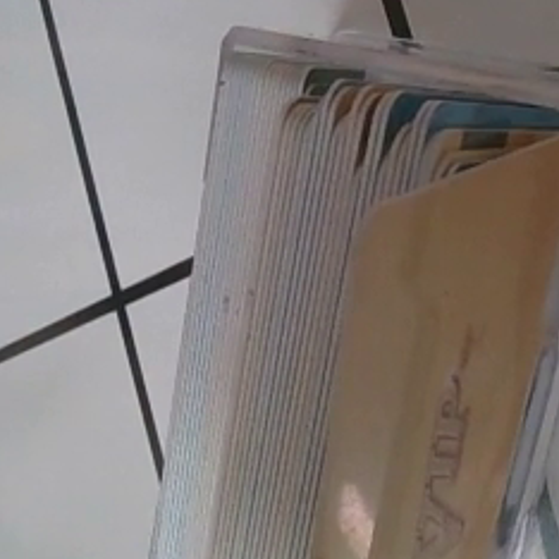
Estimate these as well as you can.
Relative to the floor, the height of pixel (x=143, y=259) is 0.000 meters.
